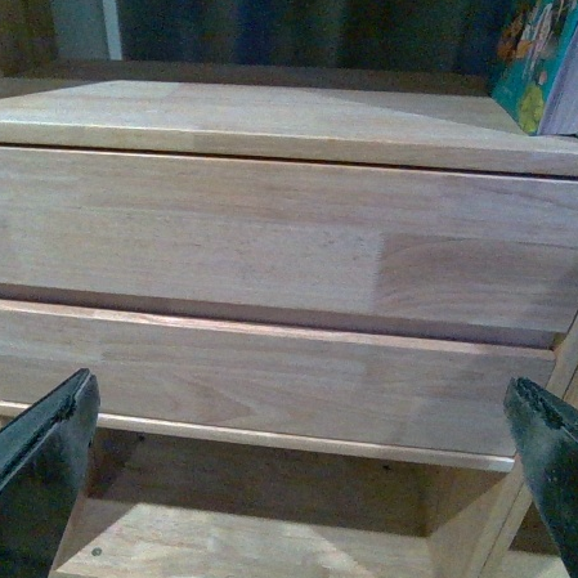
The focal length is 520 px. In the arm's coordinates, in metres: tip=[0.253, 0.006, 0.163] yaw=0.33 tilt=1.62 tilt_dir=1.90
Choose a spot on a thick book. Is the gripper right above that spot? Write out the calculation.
Thick book: pixel (573, 23)
Where the gripper would land: (287, 524)
Offset right in the picture ~ 0.201 m
Offset up in the picture ~ 0.294 m
Picture right, in the arm's axes = (cos(yaw), sin(yaw)) = (cos(0.33), sin(0.33)) = (0.946, 0.324)
Picture up, in the arm's axes = (-sin(yaw), cos(yaw)) = (-0.324, 0.946)
Move = offset right * picture right + offset up * picture up = 0.201 * (0.946, 0.324) + 0.294 * (-0.324, 0.946) = (0.095, 0.343) m
Goal = tip + move = (0.253, 0.006) + (0.095, 0.343) = (0.348, 0.349) m
Distance to move = sqrt(0.095**2 + 0.343**2) = 0.356 m
Lined up (within 0.02 m)? 0.356 >= 0.02, so no
